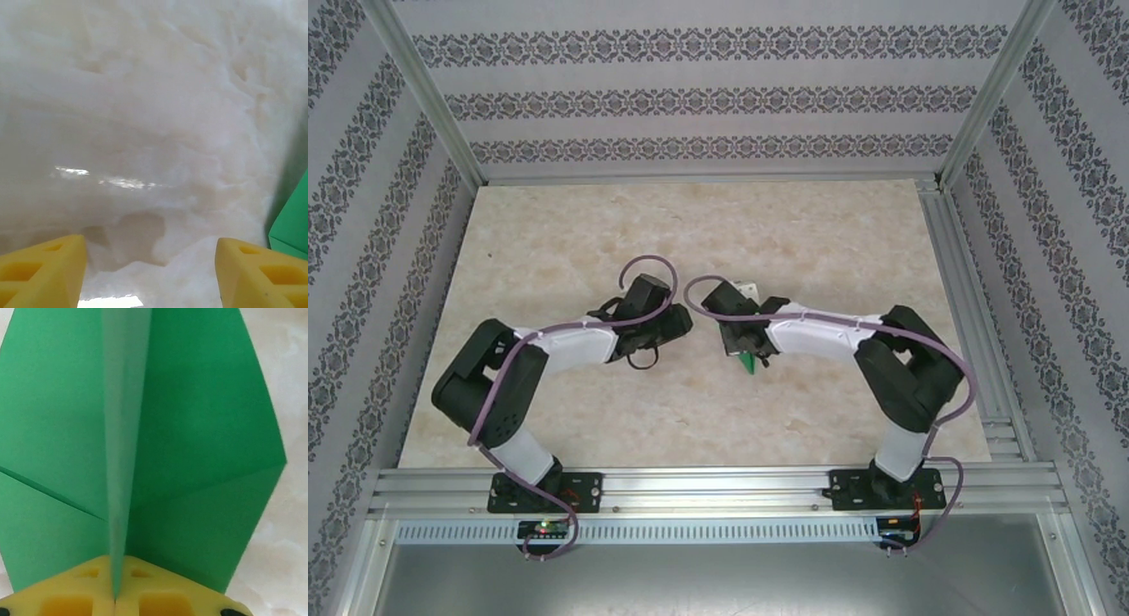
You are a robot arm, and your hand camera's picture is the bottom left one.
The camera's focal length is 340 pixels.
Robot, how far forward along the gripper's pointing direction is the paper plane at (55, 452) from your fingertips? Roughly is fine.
22 mm
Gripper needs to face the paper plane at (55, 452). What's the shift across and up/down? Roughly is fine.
18 mm to the left / 27 mm up
